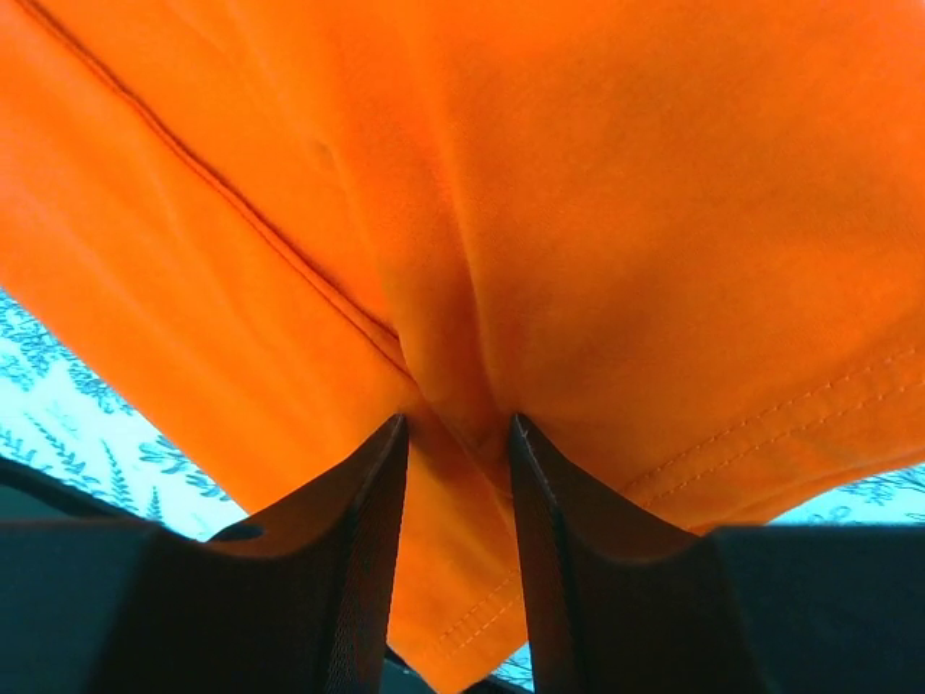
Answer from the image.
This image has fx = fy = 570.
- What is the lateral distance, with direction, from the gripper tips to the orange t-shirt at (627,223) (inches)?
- It comes to 1.4 inches to the right.
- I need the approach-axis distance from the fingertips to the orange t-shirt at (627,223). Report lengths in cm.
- Around 1.6 centimetres forward.
